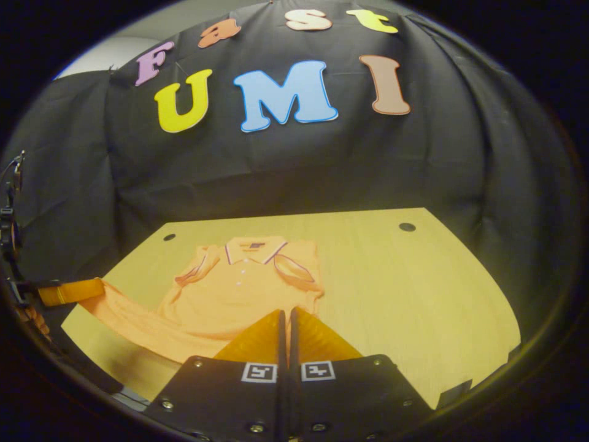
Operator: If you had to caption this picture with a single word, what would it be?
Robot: Laundry
Operator: For my depth test, please say which of point [310, 185] and the shirt near [236, 291] is the farther object. Answer in a sentence.
Robot: The more distant is point [310, 185].
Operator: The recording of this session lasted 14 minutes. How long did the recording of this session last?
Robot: The recording lasted 14 minutes.
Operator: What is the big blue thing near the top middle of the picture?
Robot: It is a blue letter M.
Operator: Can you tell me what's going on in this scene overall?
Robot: An orange collared shirt lies on a light-coloured table, with part of it stretched out toward the left edge. A black gripper with orange fingers reaches in from the bottom of the view. Dark fabric hangs behind the table, with colourful lettering on it.
